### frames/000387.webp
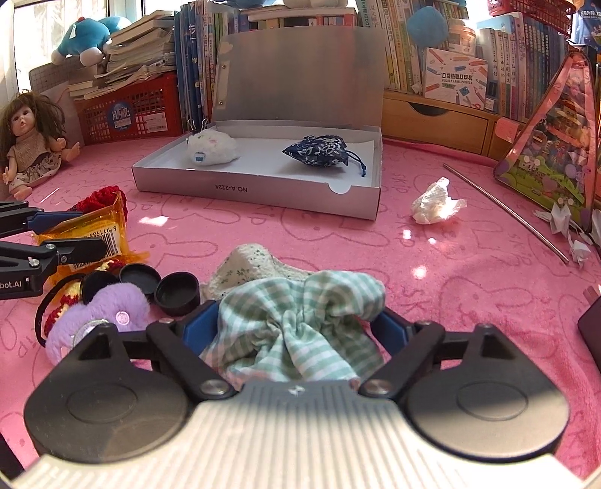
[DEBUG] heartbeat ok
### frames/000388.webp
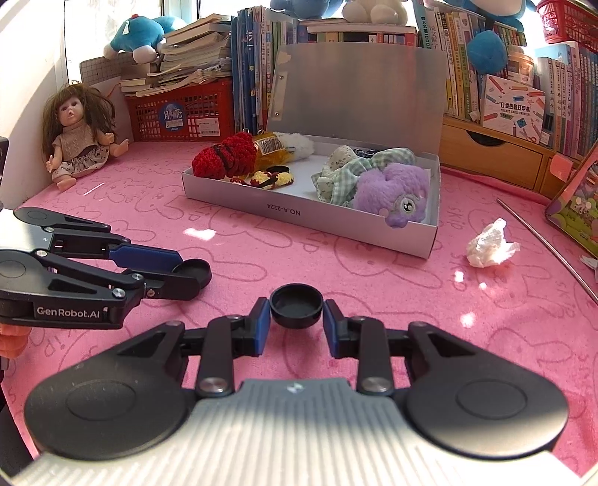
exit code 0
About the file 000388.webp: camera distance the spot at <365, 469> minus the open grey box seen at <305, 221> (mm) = -239
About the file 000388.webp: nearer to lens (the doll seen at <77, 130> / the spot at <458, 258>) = spot at <458, 258>
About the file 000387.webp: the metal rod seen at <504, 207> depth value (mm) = 282
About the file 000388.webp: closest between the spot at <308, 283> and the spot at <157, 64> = spot at <308, 283>
